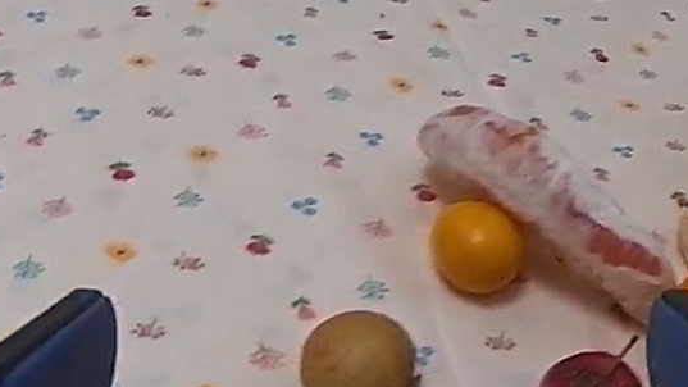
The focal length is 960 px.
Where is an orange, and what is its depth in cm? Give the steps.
Position in the image: (477, 241)
Edges: (477, 200), (477, 295)
Apparent size = 295 - 200 = 95 px
True size ≈ 2.5 cm
Distance from the camera = focal length * true size / apparent size = 960 * 2.5 / 95 = 25.3 cm
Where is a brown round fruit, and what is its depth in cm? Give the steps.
Position in the image: (356, 363)
Edges: (299, 370), (414, 370)
Apparent size = 414 - 299 = 115 px
True size ≈ 2.5 cm
Distance from the camera = focal length * true size / apparent size = 960 * 2.5 / 115 = 20.9 cm
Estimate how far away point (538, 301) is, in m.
0.253
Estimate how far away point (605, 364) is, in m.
0.212
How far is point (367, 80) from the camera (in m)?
0.327
